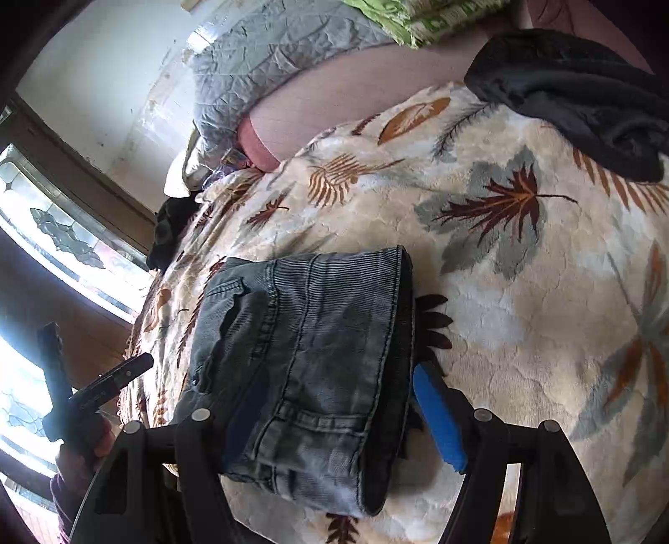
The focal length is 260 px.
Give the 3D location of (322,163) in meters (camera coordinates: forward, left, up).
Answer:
(0.419, 0.031, 0.236)

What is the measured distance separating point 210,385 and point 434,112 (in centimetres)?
47.1

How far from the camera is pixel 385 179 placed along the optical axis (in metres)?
0.27

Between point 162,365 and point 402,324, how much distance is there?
0.47m

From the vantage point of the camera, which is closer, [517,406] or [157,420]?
[517,406]

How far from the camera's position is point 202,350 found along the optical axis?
23.6 cm

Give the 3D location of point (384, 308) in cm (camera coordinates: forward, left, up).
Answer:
(17.4, -3.1, -0.9)

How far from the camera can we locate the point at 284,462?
132 millimetres

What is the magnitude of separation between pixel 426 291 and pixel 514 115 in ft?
0.88

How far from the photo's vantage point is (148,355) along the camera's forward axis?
0.735ft

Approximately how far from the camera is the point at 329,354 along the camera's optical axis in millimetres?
171

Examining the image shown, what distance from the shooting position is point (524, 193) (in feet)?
0.56

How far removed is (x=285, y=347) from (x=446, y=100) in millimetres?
458

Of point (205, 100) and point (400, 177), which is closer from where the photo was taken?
point (400, 177)

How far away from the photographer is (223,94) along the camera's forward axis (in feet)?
1.51

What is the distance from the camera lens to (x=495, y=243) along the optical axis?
171 mm

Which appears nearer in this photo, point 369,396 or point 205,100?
point 369,396
